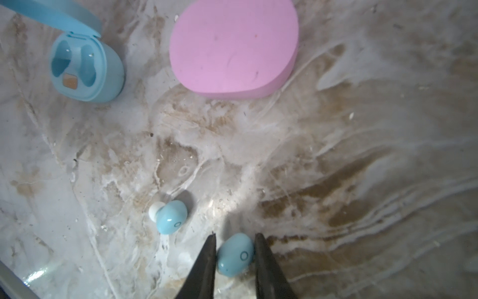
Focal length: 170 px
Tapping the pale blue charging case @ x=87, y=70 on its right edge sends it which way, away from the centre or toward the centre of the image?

away from the centre

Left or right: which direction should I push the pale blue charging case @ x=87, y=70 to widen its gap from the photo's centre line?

left

